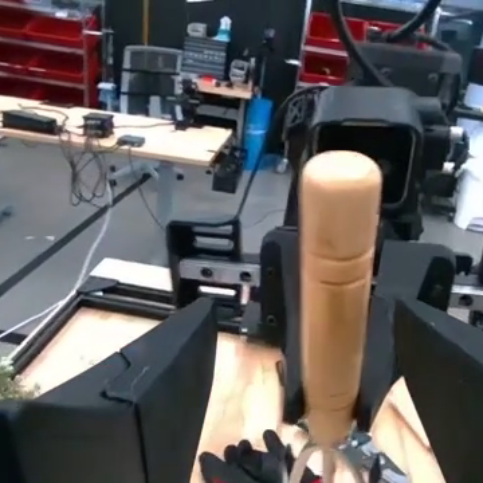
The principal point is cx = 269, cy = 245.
Question: Tell me the coordinates of the handle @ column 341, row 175 in the camera's frame of reference, where the axes are x right, y down, z forward, in cm.
Answer: (1.5, -1.5, 9.0)

Question: Report x, y, z in cm for the glove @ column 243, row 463, relative to the camera, with axes x right, y down, z forward.
Answer: (-3.1, 26.0, 51.6)

